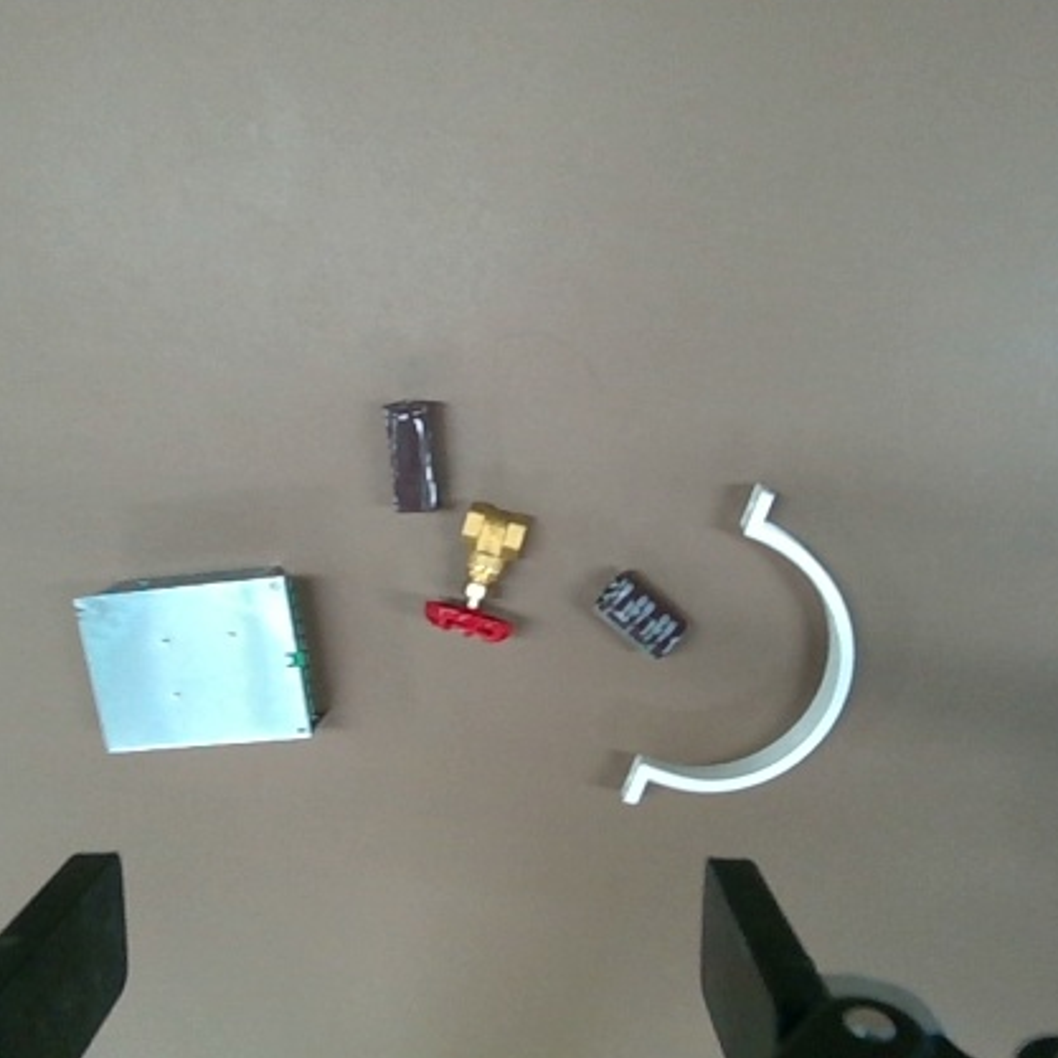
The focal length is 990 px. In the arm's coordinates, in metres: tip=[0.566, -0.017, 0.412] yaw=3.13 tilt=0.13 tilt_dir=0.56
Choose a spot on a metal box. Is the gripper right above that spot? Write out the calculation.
Metal box: pixel (199, 658)
Spot straight below the gripper: (537, 531)
Error right in the image: about -0.198 m
Error up in the image: about -0.069 m
Image right, in the arm's axes = (cos(yaw), sin(yaw)) = (cos(3.13), sin(3.13)) = (-1.000, 0.012)
Image up, in the arm's axes = (-sin(yaw), cos(yaw)) = (-0.012, -1.000)
Move = error right * image right + error up * image up = -0.198 * (-1.000, 0.012) + (-0.069) * (-0.012, -1.000) = (0.199, 0.067) m
Target = tip + move = (0.566, -0.017) + (0.199, 0.067) = (0.765, 0.050) m
Length of the move = sqrt(0.199^2 + 0.067^2) = 0.210 m
Lined up (within 0.02 m)? 0.210 >= 0.02, so no
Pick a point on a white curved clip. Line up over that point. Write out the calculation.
White curved clip: pixel (808, 731)
Spot straight below the gripper: (537, 531)
Error right in the image: about 0.154 m
Error up in the image: about -0.115 m
Image right, in the arm's axes = (cos(yaw), sin(yaw)) = (cos(3.13), sin(3.13)) = (-1.000, 0.012)
Image up, in the arm's axes = (-sin(yaw), cos(yaw)) = (-0.012, -1.000)
Move = error right * image right + error up * image up = 0.154 * (-1.000, 0.012) + (-0.115) * (-0.012, -1.000) = (-0.153, 0.117) m
Target = tip + move = (0.566, -0.017) + (-0.153, 0.117) = (0.413, 0.100) m
Length of the move = sqrt((-0.153)^2 + 0.117^2) = 0.193 m
Lined up already (within 0.02 m)? 0.193 >= 0.02, so no
